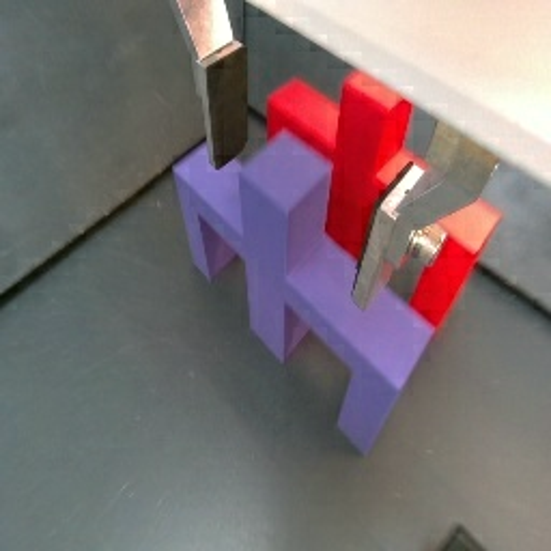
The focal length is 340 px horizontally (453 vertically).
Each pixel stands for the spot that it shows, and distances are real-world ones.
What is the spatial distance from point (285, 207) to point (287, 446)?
0.350 ft

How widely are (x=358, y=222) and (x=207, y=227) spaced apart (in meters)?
0.099

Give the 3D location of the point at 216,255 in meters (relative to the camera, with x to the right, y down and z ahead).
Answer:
(-0.037, -0.012, 0.241)

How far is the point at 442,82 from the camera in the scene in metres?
0.066

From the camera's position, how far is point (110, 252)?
0.261 m

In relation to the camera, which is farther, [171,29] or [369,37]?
[171,29]

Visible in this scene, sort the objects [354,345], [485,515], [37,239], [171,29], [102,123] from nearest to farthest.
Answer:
1. [354,345]
2. [485,515]
3. [37,239]
4. [102,123]
5. [171,29]

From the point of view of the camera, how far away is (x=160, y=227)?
0.274m

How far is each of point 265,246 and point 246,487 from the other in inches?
3.87

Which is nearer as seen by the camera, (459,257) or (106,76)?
(459,257)

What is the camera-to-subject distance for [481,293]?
0.240 metres

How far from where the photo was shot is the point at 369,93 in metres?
0.180

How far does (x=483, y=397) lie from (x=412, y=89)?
0.611ft

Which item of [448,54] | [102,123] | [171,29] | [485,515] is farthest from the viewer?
[171,29]

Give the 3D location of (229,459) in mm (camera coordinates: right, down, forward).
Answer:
(-22, 76, 188)

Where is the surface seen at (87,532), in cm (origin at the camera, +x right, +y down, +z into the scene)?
(-9.3, 9.8, 17.1)

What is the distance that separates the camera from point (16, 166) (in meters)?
0.237

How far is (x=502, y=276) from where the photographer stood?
235 mm

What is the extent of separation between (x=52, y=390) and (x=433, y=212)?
8.78 inches

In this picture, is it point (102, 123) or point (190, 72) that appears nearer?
point (102, 123)

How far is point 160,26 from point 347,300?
259mm

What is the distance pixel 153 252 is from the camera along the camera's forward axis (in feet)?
0.855

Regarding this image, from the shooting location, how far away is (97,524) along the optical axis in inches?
6.78
